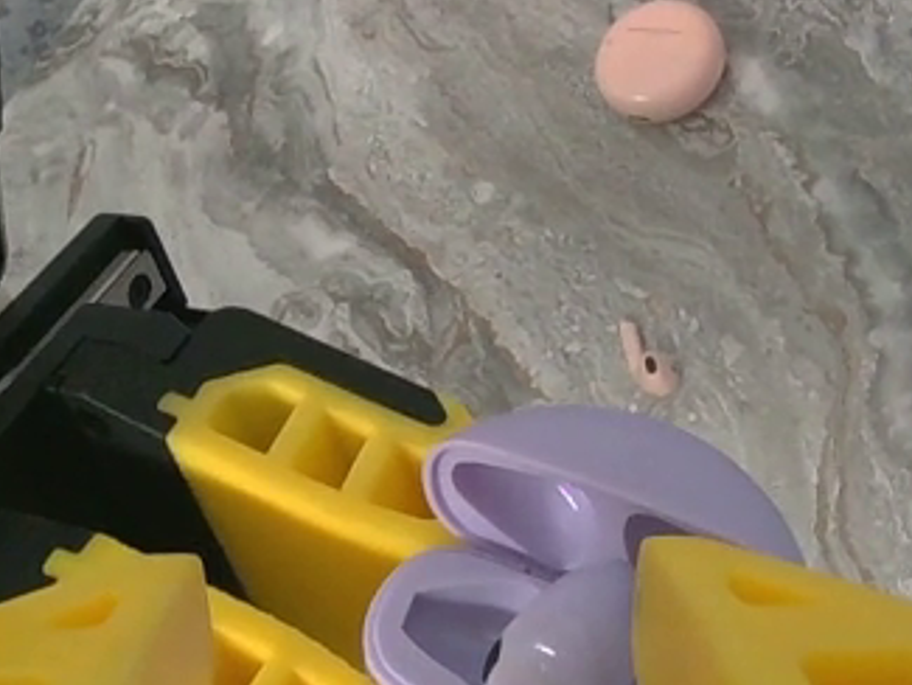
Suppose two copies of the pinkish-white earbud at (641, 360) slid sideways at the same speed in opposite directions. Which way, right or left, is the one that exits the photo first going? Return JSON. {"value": "right"}
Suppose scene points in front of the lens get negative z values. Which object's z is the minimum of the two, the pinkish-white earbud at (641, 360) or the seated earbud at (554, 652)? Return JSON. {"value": "the pinkish-white earbud"}
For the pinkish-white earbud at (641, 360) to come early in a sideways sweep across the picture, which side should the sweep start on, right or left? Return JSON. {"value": "right"}
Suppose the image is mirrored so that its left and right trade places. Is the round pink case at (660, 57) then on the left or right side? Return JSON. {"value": "left"}
